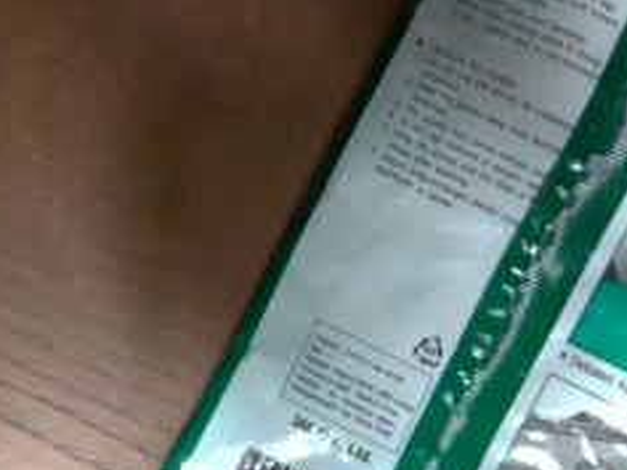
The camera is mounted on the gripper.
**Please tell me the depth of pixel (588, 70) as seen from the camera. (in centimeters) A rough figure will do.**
Around 23 cm.

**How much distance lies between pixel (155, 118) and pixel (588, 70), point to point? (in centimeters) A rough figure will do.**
Around 11 cm.

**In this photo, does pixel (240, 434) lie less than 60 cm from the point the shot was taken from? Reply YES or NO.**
YES.

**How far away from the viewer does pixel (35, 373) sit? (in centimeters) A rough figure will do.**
Around 22 cm.

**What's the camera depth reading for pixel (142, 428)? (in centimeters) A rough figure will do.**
Around 23 cm.

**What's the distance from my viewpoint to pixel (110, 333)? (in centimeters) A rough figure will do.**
Around 23 cm.

